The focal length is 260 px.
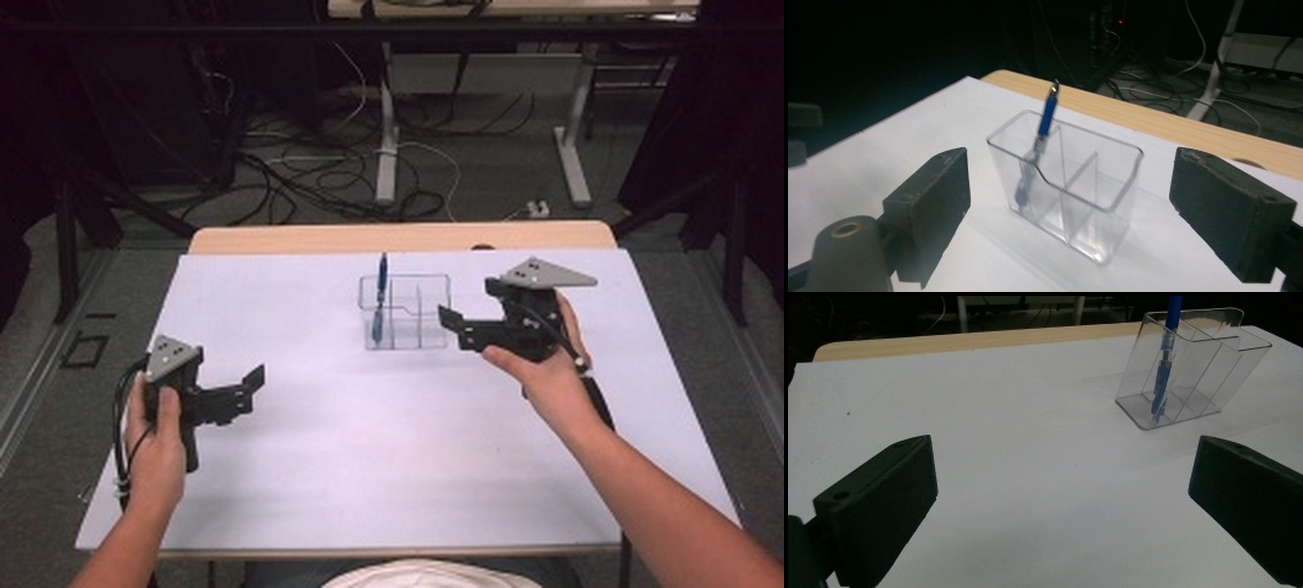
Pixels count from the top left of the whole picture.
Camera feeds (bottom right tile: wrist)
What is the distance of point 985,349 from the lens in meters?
0.374

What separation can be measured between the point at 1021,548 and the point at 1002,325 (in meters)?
1.916

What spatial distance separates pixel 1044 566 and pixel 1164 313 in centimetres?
25.5

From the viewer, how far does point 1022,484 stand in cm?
22.1

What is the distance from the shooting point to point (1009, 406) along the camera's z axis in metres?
0.291

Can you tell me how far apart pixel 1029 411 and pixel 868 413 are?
0.161m

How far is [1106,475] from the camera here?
23.7 cm

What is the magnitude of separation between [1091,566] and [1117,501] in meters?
0.061

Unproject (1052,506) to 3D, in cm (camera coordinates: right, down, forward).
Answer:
(0.5, 5.1, 21.0)

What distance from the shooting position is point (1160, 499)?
0.224 meters

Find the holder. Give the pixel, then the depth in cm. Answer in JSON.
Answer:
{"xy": [1185, 369], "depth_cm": 23.6}

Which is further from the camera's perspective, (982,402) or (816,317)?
(816,317)

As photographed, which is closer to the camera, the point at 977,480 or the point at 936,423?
the point at 977,480

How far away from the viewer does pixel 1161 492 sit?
0.230 meters

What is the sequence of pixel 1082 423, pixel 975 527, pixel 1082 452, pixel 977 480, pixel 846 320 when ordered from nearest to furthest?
pixel 975 527
pixel 977 480
pixel 1082 452
pixel 1082 423
pixel 846 320

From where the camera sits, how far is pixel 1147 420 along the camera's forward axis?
0.285 metres

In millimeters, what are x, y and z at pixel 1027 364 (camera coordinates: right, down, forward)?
(-24, -104, 355)

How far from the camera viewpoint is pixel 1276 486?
6.6cm
